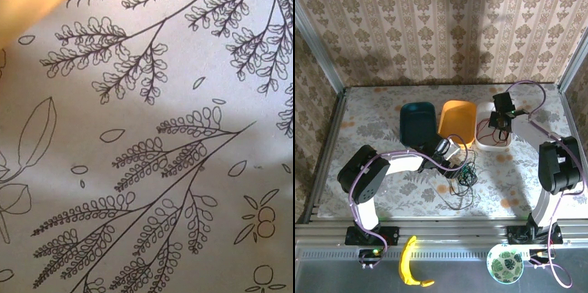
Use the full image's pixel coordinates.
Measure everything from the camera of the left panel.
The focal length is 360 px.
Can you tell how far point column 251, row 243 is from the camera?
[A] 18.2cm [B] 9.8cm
[B]
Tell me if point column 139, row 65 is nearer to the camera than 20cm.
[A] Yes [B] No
[A]
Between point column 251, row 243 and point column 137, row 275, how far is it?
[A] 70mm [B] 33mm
[B]
